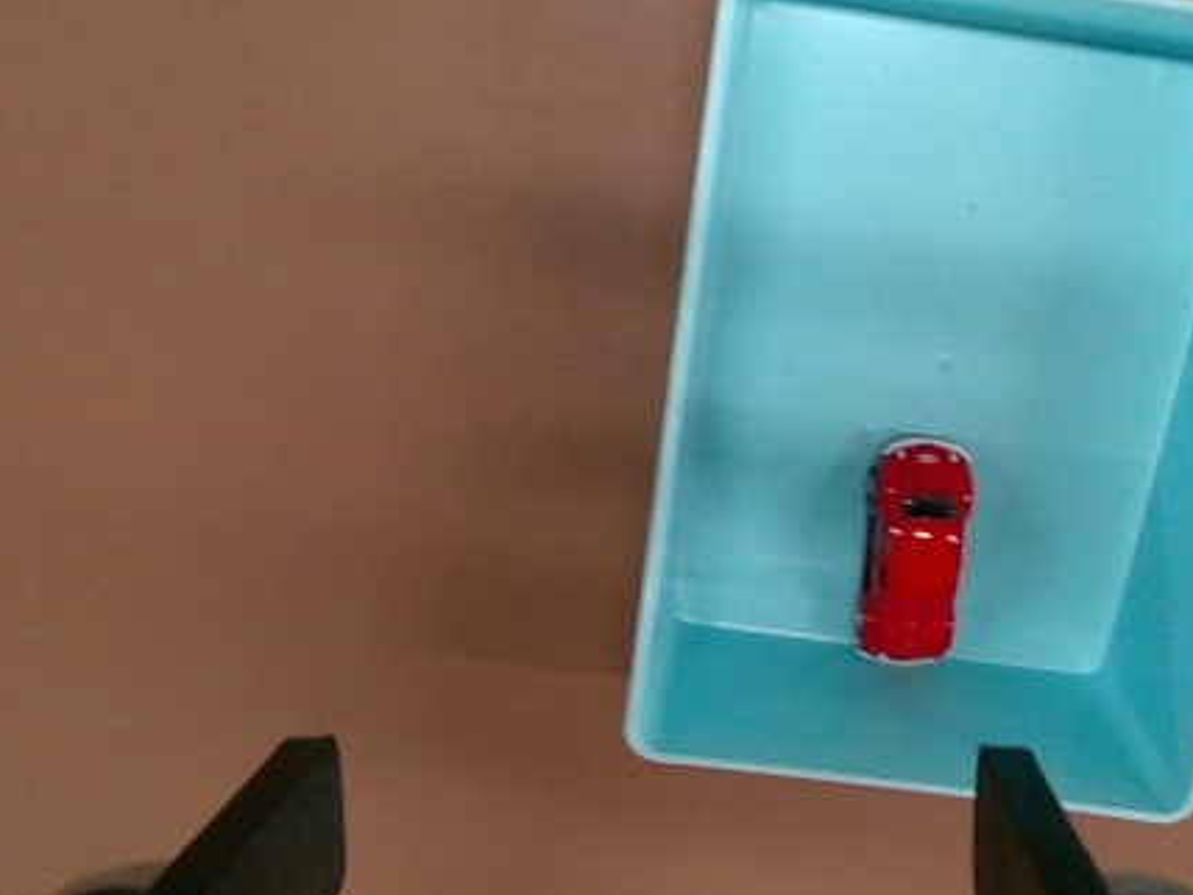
Give me the depth of the car at (921, 480). Round it.
19 in
Tell me the actual length of the car at (921, 480). Round it.
4 in
Does a 0.76 in opening suffice to grasp the car at (921, 480) across its width?
no
